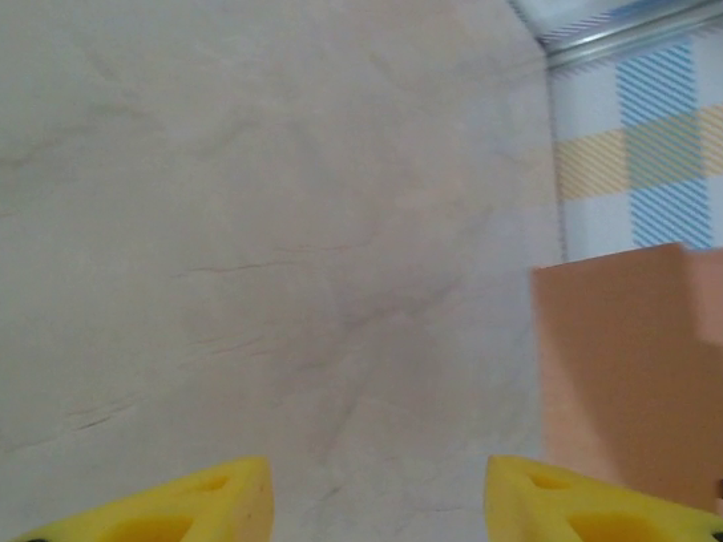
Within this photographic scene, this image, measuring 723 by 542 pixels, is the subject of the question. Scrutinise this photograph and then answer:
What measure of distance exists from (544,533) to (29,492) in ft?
0.468

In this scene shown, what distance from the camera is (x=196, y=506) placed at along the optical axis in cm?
7.1

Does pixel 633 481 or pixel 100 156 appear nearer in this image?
pixel 633 481

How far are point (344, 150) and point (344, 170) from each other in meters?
0.011

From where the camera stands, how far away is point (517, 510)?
7.3cm

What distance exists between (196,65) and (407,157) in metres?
0.165

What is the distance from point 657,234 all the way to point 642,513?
0.694m

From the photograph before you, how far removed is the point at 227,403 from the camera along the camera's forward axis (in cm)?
20.2

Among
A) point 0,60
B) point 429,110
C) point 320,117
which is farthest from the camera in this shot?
point 429,110

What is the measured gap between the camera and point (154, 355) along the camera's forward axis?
0.588ft

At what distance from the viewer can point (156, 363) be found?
0.179 metres

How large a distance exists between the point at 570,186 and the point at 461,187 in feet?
1.268

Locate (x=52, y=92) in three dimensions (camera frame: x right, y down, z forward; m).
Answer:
(-0.094, -0.054, 0.161)

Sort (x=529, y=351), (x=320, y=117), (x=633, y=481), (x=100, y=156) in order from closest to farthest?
(x=633, y=481)
(x=100, y=156)
(x=320, y=117)
(x=529, y=351)

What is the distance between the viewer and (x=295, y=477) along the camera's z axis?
0.227 metres

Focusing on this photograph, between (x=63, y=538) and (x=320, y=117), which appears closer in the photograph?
(x=63, y=538)

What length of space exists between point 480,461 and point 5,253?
13.38 inches

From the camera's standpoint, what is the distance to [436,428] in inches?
13.25

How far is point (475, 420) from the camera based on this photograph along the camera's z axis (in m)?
0.385

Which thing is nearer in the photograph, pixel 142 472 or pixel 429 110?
pixel 142 472

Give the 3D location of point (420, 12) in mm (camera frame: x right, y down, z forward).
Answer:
(43, -189, 384)

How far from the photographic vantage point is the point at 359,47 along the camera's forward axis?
30.9 cm

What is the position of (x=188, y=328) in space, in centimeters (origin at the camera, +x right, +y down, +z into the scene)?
(-6.3, 2.1, 19.1)
